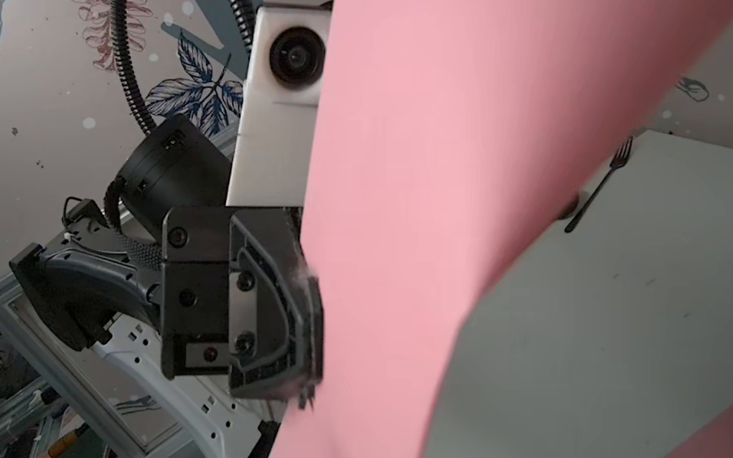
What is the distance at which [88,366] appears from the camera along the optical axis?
78.1 cm

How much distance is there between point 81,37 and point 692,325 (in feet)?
2.714

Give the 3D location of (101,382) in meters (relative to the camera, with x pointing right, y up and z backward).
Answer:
(-0.435, -0.234, -0.800)

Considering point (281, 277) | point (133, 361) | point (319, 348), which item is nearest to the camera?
point (319, 348)

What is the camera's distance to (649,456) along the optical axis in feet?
1.829

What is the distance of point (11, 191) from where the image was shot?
26.66 inches

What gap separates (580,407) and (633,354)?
0.086 meters

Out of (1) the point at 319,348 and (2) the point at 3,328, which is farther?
(2) the point at 3,328

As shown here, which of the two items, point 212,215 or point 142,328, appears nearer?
point 212,215

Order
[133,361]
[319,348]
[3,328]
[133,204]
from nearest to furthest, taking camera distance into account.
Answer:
[319,348], [133,204], [133,361], [3,328]

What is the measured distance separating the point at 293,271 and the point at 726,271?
0.681 m

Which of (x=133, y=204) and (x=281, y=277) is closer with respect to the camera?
(x=281, y=277)

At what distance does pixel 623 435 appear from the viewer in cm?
58.1

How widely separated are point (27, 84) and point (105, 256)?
409mm

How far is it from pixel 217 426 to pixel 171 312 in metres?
0.382

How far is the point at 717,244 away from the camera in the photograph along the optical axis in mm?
713

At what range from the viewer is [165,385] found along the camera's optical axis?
509mm

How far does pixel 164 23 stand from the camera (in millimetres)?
691

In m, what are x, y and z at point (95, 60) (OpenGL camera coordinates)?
(-0.384, 0.223, -0.670)

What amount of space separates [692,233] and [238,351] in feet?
2.364

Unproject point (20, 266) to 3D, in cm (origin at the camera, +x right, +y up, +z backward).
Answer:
(-30.4, -3.1, -41.4)

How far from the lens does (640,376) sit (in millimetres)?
622

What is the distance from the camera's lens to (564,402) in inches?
24.96
